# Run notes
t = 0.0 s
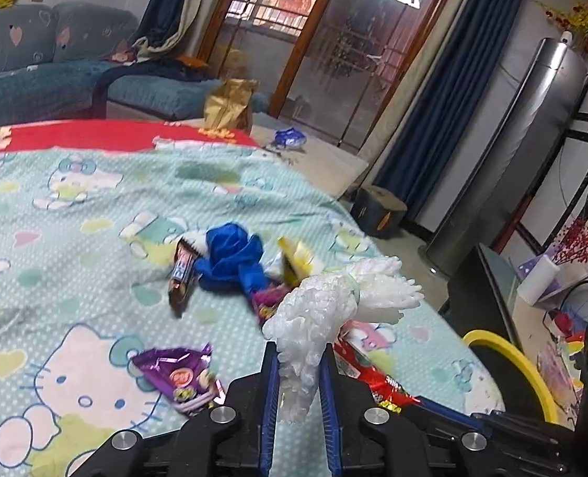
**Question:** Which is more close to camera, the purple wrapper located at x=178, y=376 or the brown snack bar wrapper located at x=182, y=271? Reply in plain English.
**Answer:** Between the purple wrapper located at x=178, y=376 and the brown snack bar wrapper located at x=182, y=271, the one that comes first in depth is the purple wrapper.

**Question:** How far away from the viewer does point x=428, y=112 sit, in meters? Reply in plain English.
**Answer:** In camera coordinates, point x=428, y=112 has a depth of 1.859 m.

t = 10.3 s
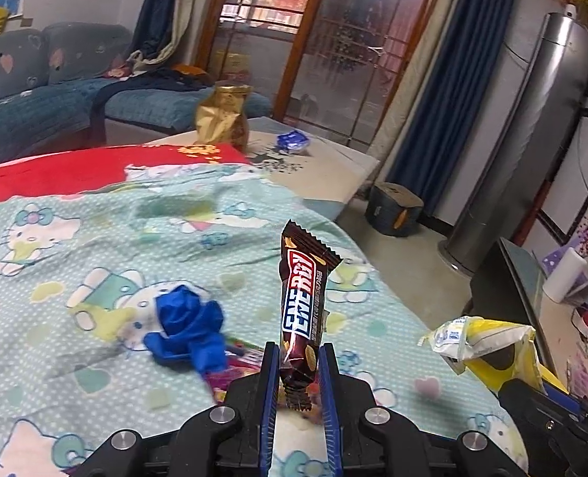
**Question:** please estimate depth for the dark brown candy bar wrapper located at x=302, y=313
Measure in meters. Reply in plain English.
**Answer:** Judging by eye, the dark brown candy bar wrapper located at x=302, y=313 is 0.121 m from the camera.

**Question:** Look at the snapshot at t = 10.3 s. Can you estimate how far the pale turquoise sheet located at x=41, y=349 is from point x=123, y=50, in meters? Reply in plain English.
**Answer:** The actual distance between point x=123, y=50 and the pale turquoise sheet located at x=41, y=349 is close to 3.006 m.

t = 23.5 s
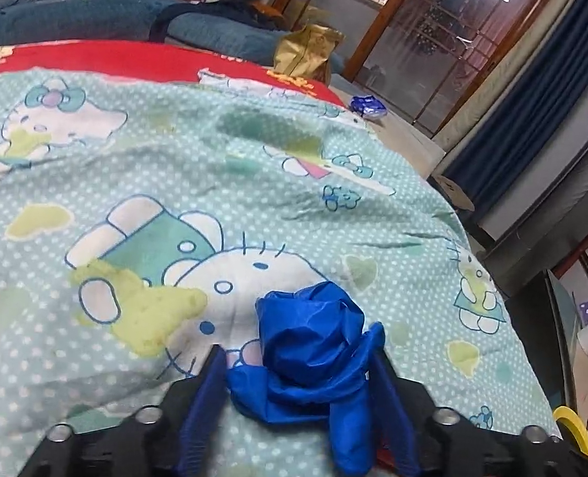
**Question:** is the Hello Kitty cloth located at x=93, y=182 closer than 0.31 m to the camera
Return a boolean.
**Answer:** True

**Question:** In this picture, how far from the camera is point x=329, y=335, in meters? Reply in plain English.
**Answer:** In camera coordinates, point x=329, y=335 has a depth of 0.099 m.

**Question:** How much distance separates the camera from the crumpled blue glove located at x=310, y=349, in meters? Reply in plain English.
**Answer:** Measured from the camera, the crumpled blue glove located at x=310, y=349 is 0.098 m away.

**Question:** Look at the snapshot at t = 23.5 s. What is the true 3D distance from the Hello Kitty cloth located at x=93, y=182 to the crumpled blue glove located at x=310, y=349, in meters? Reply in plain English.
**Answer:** As the crow flies, the Hello Kitty cloth located at x=93, y=182 to the crumpled blue glove located at x=310, y=349 is 0.137 m.

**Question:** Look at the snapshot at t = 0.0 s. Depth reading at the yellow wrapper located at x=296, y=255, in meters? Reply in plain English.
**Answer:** The estimated depth of the yellow wrapper located at x=296, y=255 from the camera is 0.245 m.

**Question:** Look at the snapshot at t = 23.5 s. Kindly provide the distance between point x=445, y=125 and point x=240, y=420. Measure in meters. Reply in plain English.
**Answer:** In the real scene, point x=445, y=125 and point x=240, y=420 are separated by 2.008 m, point to point.

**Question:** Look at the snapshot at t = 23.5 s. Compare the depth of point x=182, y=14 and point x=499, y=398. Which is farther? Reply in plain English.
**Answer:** Between point x=182, y=14 and point x=499, y=398, the greater distance from the camera belongs to point x=182, y=14.

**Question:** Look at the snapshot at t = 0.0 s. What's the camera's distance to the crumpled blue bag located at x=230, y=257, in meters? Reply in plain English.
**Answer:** Judging by eye, the crumpled blue bag located at x=230, y=257 is 0.268 m from the camera.

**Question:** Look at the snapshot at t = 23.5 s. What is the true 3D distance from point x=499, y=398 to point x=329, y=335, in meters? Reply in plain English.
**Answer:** As the crow flies, point x=499, y=398 to point x=329, y=335 is 0.180 m.

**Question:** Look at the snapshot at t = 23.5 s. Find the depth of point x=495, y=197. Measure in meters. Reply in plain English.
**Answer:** In camera coordinates, point x=495, y=197 has a depth of 1.725 m.

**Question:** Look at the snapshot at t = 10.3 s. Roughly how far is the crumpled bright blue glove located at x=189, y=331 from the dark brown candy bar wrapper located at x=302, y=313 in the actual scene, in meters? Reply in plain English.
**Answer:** Measured point to point, the crumpled bright blue glove located at x=189, y=331 and the dark brown candy bar wrapper located at x=302, y=313 are 0.118 m apart.

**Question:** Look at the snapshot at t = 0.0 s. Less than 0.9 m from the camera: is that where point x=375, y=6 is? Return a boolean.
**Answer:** False

